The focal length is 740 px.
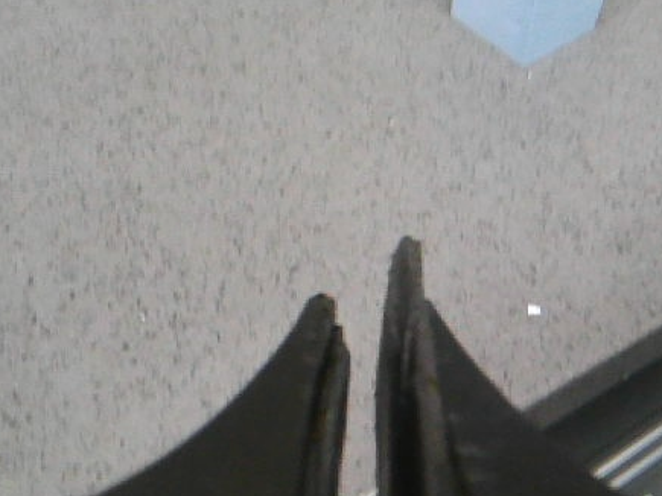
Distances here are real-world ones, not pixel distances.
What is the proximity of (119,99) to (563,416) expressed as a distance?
267 mm

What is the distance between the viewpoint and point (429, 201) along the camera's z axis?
34.7cm

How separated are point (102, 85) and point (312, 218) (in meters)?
0.147

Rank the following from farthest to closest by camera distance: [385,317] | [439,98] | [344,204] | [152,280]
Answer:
[439,98] → [344,204] → [152,280] → [385,317]

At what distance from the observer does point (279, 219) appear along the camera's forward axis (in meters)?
0.342

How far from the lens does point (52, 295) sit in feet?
1.052

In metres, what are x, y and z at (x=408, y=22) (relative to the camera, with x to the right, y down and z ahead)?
(0.046, -0.134, 0.430)

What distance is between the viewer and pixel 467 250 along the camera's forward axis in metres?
0.328

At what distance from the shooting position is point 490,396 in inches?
3.47

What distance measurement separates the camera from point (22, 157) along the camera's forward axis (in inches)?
14.58

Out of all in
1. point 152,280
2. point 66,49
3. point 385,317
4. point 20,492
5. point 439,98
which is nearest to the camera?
point 385,317

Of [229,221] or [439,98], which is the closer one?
[229,221]

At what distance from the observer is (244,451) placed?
0.075 metres

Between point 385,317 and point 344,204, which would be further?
point 344,204

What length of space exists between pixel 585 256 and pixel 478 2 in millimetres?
164

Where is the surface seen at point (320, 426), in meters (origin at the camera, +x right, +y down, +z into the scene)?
(-0.001, 0.021, 0.091)

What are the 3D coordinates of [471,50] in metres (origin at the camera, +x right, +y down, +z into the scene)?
(0.079, -0.111, 0.412)

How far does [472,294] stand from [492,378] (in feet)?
0.126

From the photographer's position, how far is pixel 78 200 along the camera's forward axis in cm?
35.3

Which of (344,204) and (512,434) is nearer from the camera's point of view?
(512,434)

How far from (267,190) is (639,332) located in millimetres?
175

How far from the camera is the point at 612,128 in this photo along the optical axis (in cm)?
37.3

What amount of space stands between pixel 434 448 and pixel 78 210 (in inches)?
11.80
